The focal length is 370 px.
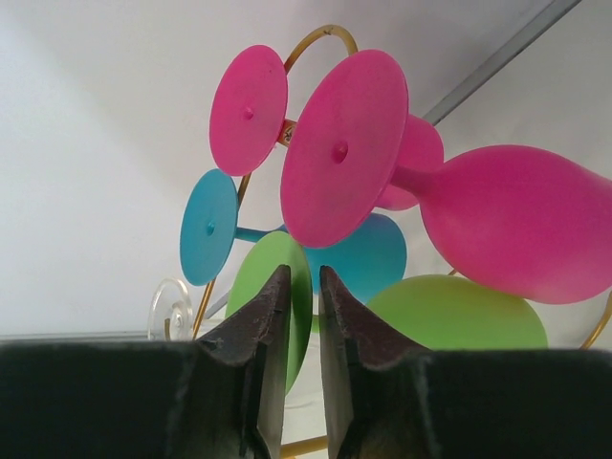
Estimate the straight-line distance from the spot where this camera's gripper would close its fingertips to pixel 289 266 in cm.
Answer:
0.9

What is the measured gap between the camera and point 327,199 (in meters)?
0.137

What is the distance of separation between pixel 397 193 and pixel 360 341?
222 mm

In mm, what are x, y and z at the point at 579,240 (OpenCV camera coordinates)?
(127, 5, 173)

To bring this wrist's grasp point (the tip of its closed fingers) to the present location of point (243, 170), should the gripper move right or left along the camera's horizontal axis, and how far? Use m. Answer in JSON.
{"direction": "left", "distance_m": 0.035}

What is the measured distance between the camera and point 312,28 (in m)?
0.396

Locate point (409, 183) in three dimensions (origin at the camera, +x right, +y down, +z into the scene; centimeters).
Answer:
(4.4, -2.0, 16.2)

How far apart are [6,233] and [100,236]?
123 millimetres

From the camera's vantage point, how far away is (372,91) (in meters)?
0.127

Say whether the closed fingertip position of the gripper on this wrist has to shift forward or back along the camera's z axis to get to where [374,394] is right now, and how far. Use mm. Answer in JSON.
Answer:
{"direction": "back", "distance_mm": 102}

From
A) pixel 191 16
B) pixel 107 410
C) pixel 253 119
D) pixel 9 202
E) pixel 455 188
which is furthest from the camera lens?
pixel 9 202

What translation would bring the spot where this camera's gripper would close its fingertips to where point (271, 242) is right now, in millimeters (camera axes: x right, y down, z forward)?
(-15, -11, 19)

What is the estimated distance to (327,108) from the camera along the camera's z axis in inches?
5.87

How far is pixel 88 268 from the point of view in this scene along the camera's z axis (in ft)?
2.237

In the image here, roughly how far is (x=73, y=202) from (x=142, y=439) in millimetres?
593

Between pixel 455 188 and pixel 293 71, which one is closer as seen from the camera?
pixel 455 188

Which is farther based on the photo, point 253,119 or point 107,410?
point 253,119

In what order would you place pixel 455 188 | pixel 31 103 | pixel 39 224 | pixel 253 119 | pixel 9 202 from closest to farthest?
pixel 455 188, pixel 253 119, pixel 31 103, pixel 9 202, pixel 39 224

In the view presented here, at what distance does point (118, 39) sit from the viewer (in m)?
0.356

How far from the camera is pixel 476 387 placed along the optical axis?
0.104 feet

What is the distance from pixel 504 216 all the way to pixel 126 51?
37.6 centimetres

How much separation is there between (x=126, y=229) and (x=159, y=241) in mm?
67

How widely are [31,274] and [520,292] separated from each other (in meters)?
0.758

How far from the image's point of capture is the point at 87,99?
1.308 feet

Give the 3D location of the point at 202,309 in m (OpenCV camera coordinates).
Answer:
(-0.070, 0.052, 0.244)

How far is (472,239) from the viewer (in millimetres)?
173

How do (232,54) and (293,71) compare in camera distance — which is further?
(293,71)
